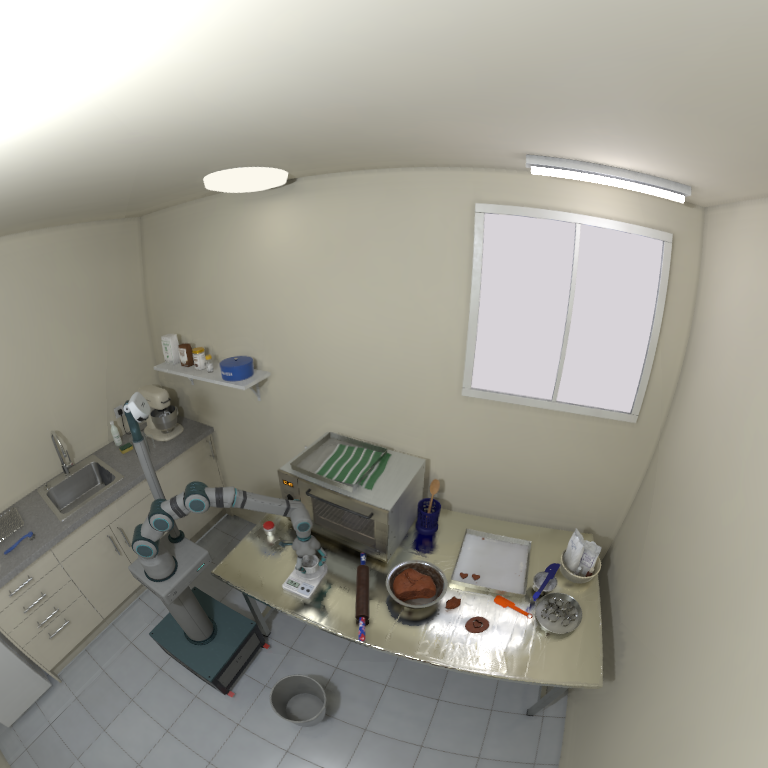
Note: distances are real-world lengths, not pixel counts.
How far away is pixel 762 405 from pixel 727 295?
461 mm

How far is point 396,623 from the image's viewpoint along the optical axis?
1.229m

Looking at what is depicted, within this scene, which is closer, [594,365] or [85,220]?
[594,365]

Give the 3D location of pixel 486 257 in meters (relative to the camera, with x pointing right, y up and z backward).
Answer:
(0.427, 0.527, -1.367)

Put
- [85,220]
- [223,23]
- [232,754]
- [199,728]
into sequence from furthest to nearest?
[85,220], [199,728], [232,754], [223,23]

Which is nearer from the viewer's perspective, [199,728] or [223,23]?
[223,23]

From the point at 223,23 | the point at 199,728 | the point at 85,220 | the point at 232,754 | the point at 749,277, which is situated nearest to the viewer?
the point at 223,23

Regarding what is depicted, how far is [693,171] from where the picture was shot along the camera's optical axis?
2.026 ft

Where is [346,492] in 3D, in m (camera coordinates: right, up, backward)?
(-0.166, -0.480, -1.508)

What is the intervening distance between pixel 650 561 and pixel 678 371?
856 mm

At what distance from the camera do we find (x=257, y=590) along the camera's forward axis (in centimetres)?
134.0

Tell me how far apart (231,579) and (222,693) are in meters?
0.800

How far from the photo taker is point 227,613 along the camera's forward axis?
5.236 ft

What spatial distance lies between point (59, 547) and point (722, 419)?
310.6cm

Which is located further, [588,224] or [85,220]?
[85,220]

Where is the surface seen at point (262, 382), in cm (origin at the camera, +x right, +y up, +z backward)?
(-73.7, 0.9, -205.9)

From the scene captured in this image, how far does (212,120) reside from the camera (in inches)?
24.98

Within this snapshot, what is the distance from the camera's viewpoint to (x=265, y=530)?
165.4 centimetres

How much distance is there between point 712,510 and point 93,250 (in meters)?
3.485

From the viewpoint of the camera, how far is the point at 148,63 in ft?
1.008

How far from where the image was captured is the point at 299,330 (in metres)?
1.829

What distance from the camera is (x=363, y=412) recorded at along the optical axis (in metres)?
1.870

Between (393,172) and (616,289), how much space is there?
42.40 inches
